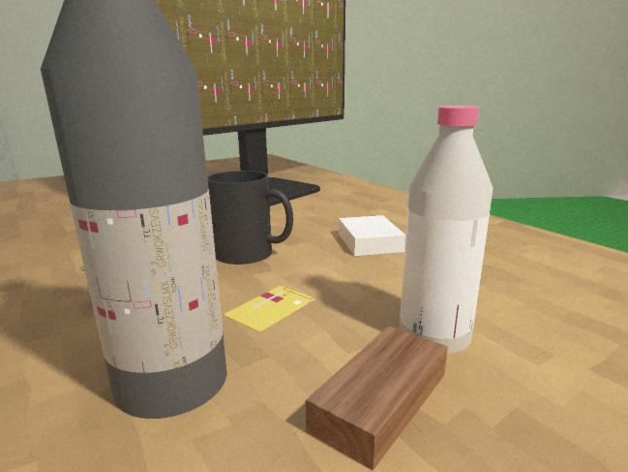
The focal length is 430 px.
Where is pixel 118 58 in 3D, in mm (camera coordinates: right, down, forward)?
(-104, -94, 235)

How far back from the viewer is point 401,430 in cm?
29.1

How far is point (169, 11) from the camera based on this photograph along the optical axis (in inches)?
27.33

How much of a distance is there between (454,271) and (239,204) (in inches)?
11.51

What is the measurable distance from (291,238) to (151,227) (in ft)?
1.33

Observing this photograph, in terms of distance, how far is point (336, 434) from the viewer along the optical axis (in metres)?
0.28

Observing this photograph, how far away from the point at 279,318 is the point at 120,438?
0.603 feet

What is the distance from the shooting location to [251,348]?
0.39 m

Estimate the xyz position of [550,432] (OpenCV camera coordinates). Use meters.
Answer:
(0.162, 0.135, 0.291)

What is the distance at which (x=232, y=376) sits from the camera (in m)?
0.35

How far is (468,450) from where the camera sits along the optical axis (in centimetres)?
27.8

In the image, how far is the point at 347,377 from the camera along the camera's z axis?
1.004 feet

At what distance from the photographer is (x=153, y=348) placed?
29.0 centimetres

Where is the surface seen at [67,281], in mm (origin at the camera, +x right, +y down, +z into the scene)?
(-300, 56, 530)

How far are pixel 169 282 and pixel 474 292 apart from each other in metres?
0.25

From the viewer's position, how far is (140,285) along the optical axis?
27.4 centimetres

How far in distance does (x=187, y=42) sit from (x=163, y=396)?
612 mm

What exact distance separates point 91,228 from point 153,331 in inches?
3.02
